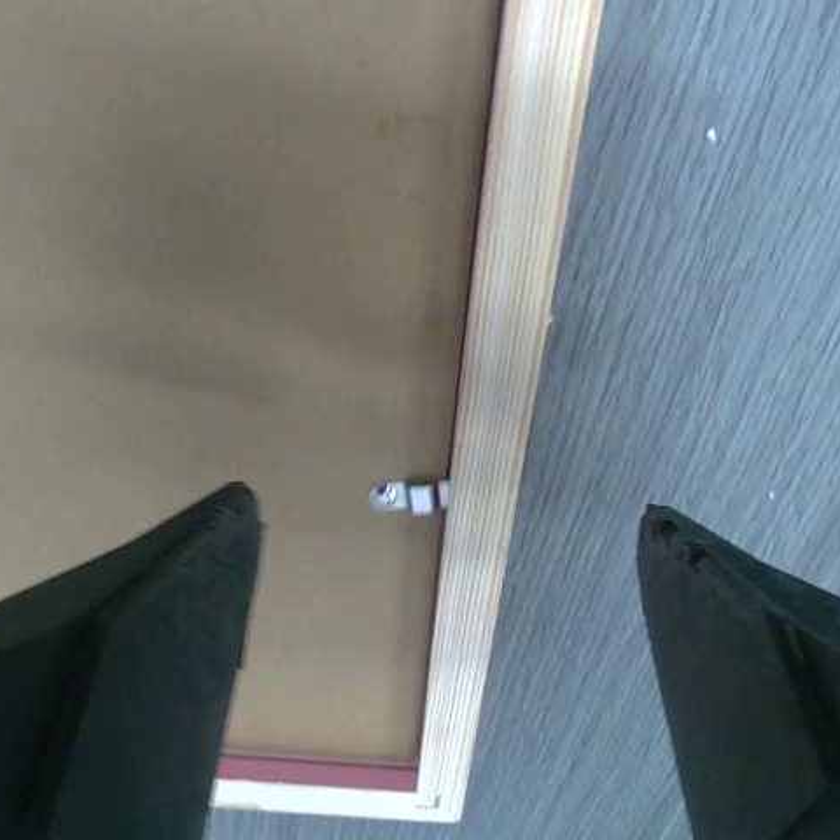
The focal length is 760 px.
Q: What's the fingertip-to-target distance if the target is the brown backing board at pixel (98, 214)?
A: Distance from the fingertips to the brown backing board at pixel (98, 214): 9.1 centimeters.
Q: How far away along the pointing direction is the metal clip at pixel (398, 497) from the gripper fingertips?
A: The gripper's remaining advance to be level with the metal clip at pixel (398, 497) is 2.2 centimeters.
Q: what sideways move puts the gripper in line with the metal clip at pixel (398, 497)?
A: Lining my fingers up with the metal clip at pixel (398, 497) takes a sideways move of 1.3 centimeters to the left.
